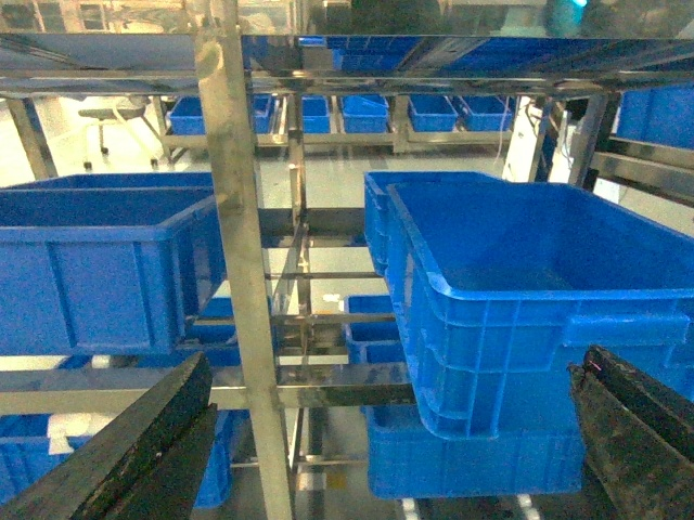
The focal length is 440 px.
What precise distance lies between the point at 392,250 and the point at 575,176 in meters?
0.711

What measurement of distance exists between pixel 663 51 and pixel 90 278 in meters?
0.707

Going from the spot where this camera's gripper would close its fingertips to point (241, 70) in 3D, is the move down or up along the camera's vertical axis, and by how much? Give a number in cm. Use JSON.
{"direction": "up", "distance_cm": 18.5}

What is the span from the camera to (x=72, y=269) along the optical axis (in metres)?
0.522

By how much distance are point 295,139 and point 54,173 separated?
639mm

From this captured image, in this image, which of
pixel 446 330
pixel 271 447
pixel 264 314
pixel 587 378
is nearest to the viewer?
pixel 587 378

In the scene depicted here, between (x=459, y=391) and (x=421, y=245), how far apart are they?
0.158 metres

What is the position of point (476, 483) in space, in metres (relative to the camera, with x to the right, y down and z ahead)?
(0.229, 0.414, 0.848)

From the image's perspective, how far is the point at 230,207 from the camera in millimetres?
414

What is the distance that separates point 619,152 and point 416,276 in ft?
2.830

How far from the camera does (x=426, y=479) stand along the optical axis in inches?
33.02

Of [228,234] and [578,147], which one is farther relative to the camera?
[578,147]

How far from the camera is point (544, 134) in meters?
1.129

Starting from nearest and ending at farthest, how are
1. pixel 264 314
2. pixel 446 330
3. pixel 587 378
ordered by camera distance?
pixel 587 378, pixel 446 330, pixel 264 314

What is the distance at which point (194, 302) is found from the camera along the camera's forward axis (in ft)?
2.092

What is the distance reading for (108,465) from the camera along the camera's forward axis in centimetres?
6.6

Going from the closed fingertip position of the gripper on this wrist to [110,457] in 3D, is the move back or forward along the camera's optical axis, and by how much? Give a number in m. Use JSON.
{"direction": "back", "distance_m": 0.033}

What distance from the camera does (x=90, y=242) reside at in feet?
1.670

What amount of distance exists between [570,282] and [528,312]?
17.54 inches

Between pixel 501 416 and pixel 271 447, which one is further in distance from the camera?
pixel 271 447

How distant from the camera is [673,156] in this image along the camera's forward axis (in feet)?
2.973

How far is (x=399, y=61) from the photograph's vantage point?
66.9cm

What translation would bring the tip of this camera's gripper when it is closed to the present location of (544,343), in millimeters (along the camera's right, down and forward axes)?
(156, 42, 287)

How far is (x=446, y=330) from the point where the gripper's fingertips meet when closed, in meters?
0.297

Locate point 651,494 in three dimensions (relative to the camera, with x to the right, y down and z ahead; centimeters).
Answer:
(5.4, 4.2, 8.1)

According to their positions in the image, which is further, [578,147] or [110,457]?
[578,147]

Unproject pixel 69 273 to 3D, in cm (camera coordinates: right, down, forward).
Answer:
(-34.6, 0.4, 52.4)
